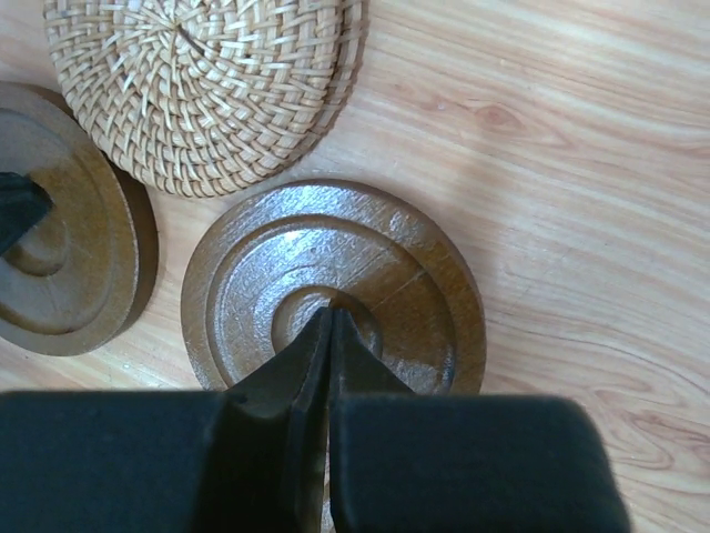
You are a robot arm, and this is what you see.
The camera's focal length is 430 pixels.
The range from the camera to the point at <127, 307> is seventeen centimetres.
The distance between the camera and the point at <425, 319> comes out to fourteen centimetres.
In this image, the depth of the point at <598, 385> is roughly fourteen centimetres.
